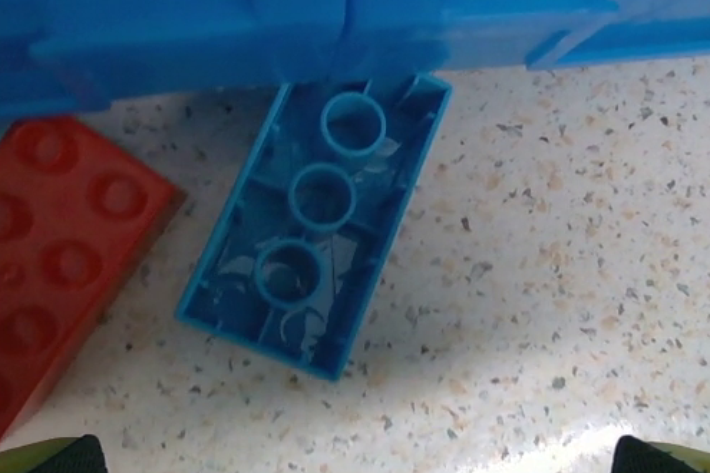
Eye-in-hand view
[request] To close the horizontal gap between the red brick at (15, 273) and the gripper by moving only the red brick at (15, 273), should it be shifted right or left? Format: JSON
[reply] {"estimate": "right"}
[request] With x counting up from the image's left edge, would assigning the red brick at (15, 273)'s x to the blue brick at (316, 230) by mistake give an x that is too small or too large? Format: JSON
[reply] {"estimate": "too small"}
